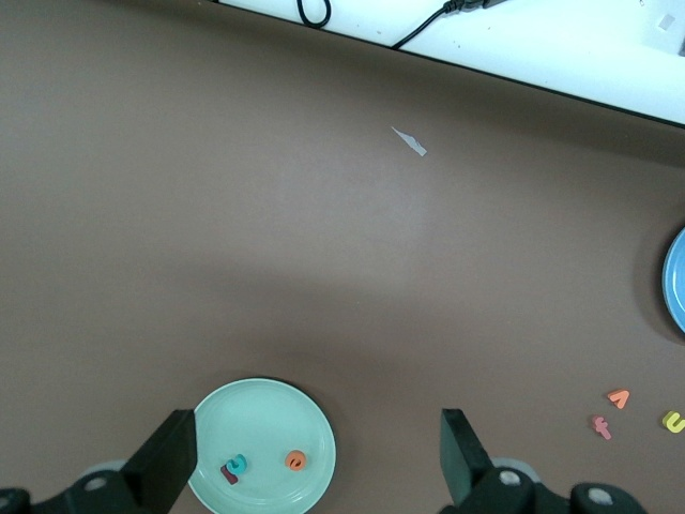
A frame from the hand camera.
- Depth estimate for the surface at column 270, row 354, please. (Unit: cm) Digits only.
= 54.7
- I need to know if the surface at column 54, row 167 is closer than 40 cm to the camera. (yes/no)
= No
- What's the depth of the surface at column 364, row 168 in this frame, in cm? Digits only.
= 53.1
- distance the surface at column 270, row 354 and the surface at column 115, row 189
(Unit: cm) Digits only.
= 29.4
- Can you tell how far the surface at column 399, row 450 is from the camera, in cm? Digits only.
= 55.6
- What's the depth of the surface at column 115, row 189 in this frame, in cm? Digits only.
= 53.2
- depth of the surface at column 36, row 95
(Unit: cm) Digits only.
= 52.4
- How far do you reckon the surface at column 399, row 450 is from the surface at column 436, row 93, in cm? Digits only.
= 47.0
